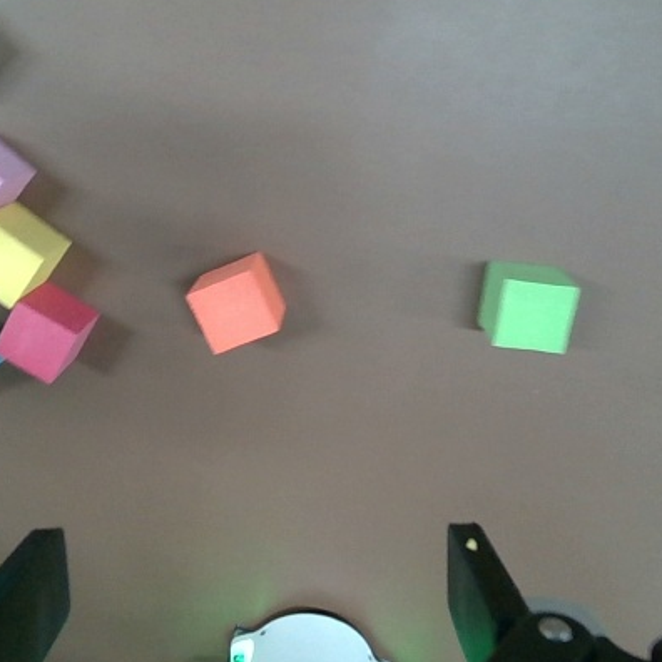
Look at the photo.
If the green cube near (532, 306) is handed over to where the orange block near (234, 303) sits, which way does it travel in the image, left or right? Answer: left
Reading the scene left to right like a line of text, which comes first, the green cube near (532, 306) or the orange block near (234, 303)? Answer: the orange block
